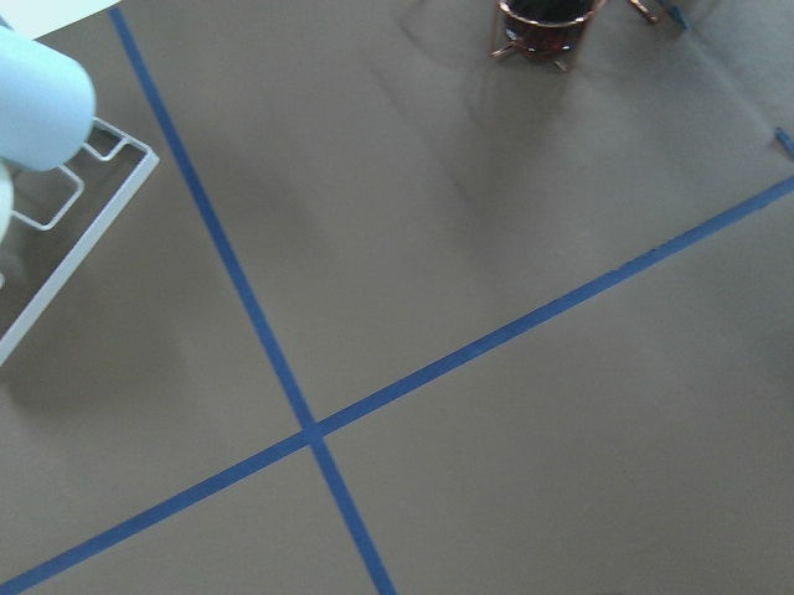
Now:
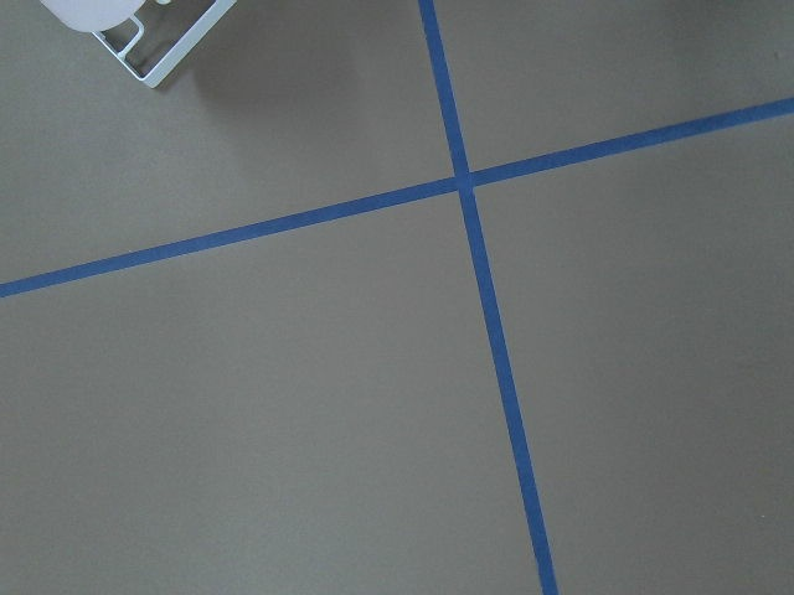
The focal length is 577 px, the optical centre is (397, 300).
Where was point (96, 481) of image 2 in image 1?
out of view
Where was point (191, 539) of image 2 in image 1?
out of view
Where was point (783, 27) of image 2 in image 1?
[554, 231]
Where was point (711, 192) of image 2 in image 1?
[545, 386]
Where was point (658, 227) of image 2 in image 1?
[509, 431]
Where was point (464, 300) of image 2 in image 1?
[343, 562]
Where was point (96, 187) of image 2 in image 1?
out of view
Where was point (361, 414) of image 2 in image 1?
out of view
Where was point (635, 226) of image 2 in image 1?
[488, 436]
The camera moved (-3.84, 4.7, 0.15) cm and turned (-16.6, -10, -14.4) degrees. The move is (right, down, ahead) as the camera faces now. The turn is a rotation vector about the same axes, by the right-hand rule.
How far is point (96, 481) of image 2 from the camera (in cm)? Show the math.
In image 1: out of view, so can't triangulate
Depth ≈ 41.1 cm
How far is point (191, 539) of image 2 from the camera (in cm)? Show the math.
In image 1: out of view, so can't triangulate
Depth ≈ 40.0 cm
